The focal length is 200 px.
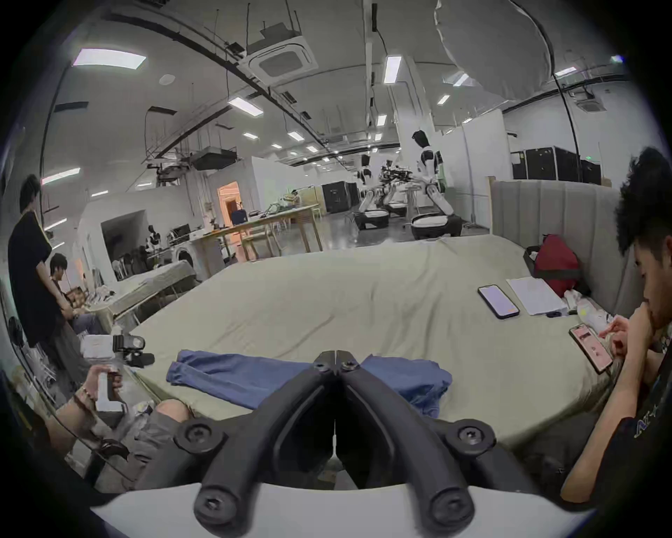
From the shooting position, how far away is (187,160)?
5296 millimetres

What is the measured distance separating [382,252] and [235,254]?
13.545 feet

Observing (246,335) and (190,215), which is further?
(190,215)

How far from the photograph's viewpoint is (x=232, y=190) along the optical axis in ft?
22.728

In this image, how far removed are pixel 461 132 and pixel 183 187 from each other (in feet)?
29.895

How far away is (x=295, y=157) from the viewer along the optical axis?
25.988 ft

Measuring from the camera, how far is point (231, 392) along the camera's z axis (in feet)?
1.144

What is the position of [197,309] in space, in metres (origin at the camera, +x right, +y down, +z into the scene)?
(-0.696, 0.199, 0.826)

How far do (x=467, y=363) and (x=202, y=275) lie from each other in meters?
3.152

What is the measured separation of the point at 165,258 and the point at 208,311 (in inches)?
134.18

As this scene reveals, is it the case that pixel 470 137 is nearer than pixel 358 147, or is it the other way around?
pixel 470 137

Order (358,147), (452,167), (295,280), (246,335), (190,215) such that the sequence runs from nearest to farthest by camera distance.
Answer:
(246,335) → (295,280) → (452,167) → (190,215) → (358,147)

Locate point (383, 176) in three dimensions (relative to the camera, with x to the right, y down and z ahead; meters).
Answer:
(1.042, -2.043, 3.964)

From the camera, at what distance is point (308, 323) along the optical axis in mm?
583

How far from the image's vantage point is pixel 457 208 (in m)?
3.309

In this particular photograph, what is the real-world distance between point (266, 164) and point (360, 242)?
631.6 centimetres

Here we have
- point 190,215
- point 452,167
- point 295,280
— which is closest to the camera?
point 295,280

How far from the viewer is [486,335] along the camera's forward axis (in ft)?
1.215

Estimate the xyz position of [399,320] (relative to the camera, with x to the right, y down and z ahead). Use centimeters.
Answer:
(17.4, 13.9, 51.2)

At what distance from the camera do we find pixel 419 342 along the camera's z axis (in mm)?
419

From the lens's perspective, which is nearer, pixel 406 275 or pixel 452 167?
pixel 406 275

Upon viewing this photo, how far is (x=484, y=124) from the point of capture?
5.770 feet

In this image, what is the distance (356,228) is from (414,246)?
11.534 ft
